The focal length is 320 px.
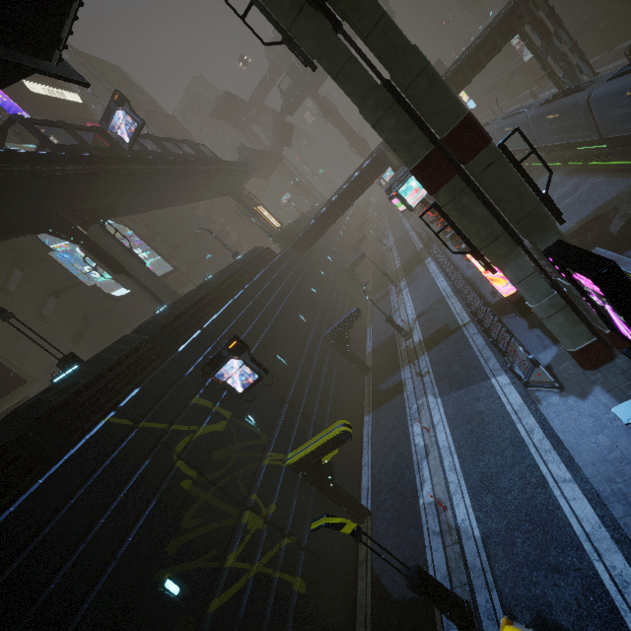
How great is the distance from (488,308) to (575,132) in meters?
17.0

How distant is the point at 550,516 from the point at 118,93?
3143cm

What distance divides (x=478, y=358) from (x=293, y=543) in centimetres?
1277

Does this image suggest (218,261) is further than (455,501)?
Yes

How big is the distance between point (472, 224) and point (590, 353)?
22.0ft

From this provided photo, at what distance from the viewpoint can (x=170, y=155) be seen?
92.3 ft

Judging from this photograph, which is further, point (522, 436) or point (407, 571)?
point (522, 436)

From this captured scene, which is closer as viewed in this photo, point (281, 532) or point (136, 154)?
point (281, 532)

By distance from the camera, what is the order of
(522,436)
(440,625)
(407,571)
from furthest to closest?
(522,436) > (440,625) > (407,571)

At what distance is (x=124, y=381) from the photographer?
40.2 feet

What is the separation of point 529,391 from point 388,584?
31.3ft

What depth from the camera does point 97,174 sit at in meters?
19.9

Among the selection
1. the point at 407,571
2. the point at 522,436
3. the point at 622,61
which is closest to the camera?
the point at 407,571

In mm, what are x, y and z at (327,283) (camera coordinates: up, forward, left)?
(3536, 34812, -1360)

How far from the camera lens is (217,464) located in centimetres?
1227

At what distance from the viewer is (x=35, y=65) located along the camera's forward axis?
8859 millimetres

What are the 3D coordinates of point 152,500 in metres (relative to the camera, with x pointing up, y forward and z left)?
(-5.78, 9.87, 5.10)

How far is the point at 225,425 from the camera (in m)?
13.5

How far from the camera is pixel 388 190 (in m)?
24.6

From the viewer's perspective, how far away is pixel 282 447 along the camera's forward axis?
14883mm

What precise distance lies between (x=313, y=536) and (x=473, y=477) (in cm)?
693

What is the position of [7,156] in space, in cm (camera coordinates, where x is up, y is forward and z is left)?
(756, 1498, 1463)

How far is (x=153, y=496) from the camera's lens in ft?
33.0
